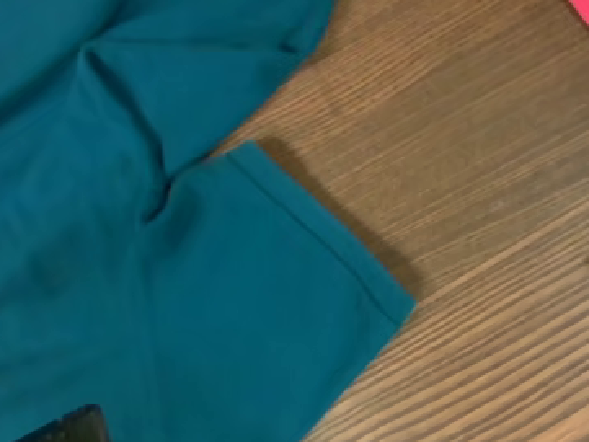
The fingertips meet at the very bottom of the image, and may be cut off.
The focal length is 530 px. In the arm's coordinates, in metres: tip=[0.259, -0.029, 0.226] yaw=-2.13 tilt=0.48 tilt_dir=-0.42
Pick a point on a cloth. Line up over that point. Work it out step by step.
Cloth: at (121, 276)
Going straight down, the gripper lands at: (404, 312)
Offset right in the image: about -0.188 m
Offset up in the image: about 0.022 m
Image right, in the arm's axes = (cos(yaw), sin(yaw)) = (cos(-2.13), sin(-2.13)) = (-0.531, -0.848)
Image up, in the arm's axes = (-sin(yaw), cos(yaw)) = (0.848, -0.531)
Move = offset right * image right + offset up * image up = -0.188 * (-0.531, -0.848) + 0.022 * (0.848, -0.531) = (0.118, 0.148) m
Goal = tip + move = (0.259, -0.029) + (0.118, 0.148) = (0.377, 0.119) m
Distance to move = sqrt(0.118^2 + 0.148^2) = 0.189 m
Lined up before moving (within 0.02 m)? 0.189 >= 0.02, so no
